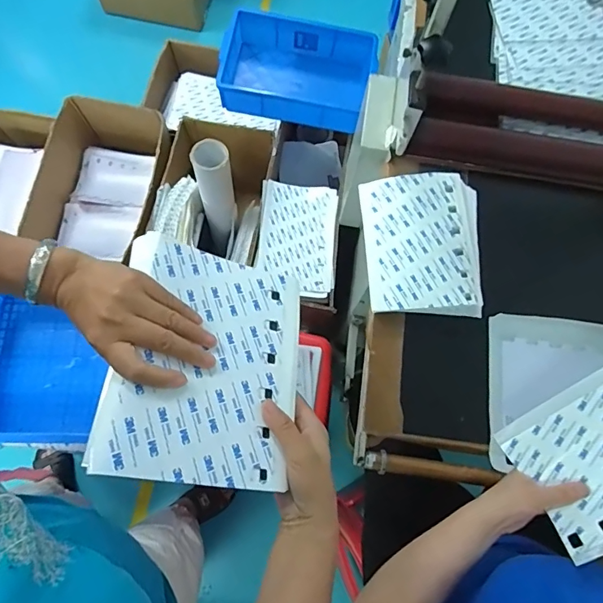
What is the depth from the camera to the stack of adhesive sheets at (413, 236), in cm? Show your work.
Edge pixels: (422, 173), (422, 313)
True size across the view ≈ 22.8 cm
Apparent size = 313 - 173 = 140 px
Focal length ≈ 430 px
Depth = focal length * true size / apparent size = 430 * 22.8 / 140 = 70.0 cm
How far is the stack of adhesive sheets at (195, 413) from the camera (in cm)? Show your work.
Edge pixels: (167, 236), (141, 480)
True size across the view ≈ 23.4 cm
Apparent size = sqrt((167 - 141)^2 + (480 - 236)^2) = 245 px
Depth = focal length * true size / apparent size = 430 * 23.4 / 245 = 41.1 cm
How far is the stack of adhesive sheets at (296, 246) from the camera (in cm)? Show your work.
Edge pixels: (302, 186), (302, 297)
True size across the view ≈ 26.6 cm
Apparent size = 297 - 186 = 111 px
Depth = focal length * true size / apparent size = 430 * 26.6 / 111 = 103.0 cm
